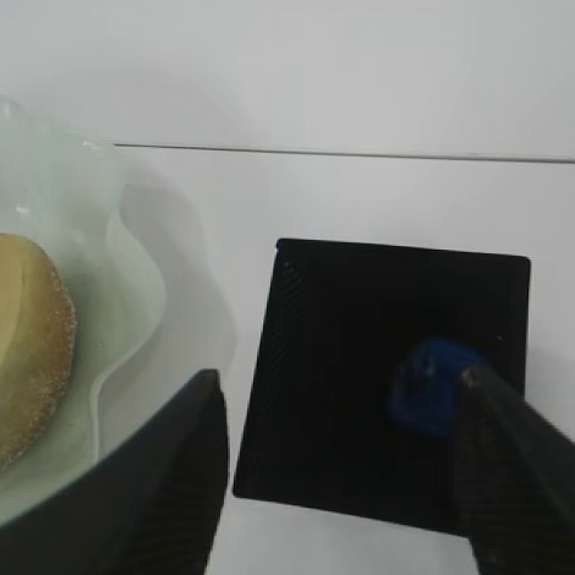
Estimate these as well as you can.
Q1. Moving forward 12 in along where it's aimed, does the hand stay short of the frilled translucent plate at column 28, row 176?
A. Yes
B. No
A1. B

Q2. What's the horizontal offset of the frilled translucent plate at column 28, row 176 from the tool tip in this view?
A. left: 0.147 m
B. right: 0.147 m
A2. A

